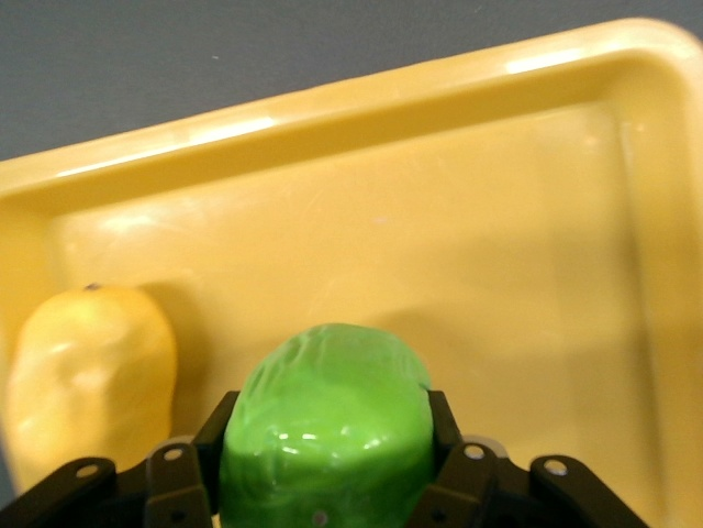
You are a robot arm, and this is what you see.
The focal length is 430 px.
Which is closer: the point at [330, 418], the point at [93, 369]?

the point at [330, 418]

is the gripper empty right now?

No, it's holding something.

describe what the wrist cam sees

A black gripper is holding a shiny green rounded object over a yellow tray. A yellow, fruit-like object is at the left side of the tray, and the rest of the visible tray looks empty. There's a dark grey surface behind it.

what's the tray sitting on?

It's on a plain dark grey surface.

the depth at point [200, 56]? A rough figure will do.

0.20 meters

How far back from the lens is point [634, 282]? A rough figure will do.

0.20 meters

